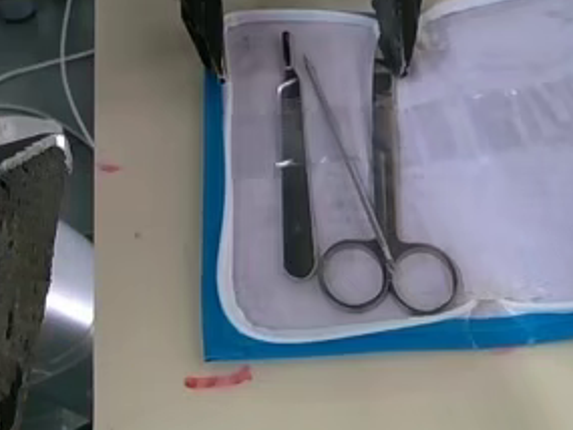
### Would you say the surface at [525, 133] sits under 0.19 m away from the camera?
No.

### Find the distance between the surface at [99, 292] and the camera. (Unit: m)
0.266 m.

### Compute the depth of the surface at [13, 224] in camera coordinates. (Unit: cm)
8.1 cm.

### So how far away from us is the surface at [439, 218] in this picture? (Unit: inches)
10.8 in.

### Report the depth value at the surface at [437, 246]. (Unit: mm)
267 mm.

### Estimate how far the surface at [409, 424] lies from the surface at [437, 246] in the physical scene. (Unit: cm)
6.0 cm.

